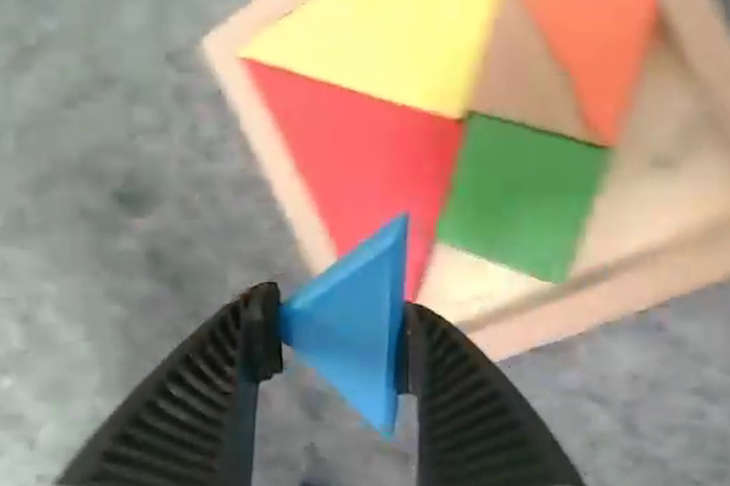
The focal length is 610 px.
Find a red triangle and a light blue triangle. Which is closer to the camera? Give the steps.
Red triangle: at (350, 157), depth ≈ 19.7 cm
Light blue triangle: at (362, 365), depth ≈ 12.3 cm
Comparison: 12.3 < 19.7
Answer: light blue triangle
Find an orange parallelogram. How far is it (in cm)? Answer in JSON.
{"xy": [587, 2], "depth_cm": 15.9}
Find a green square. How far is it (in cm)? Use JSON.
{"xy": [526, 191], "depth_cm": 17.4}
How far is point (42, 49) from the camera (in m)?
0.261
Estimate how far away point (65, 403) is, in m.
0.273
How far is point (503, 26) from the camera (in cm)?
17.1
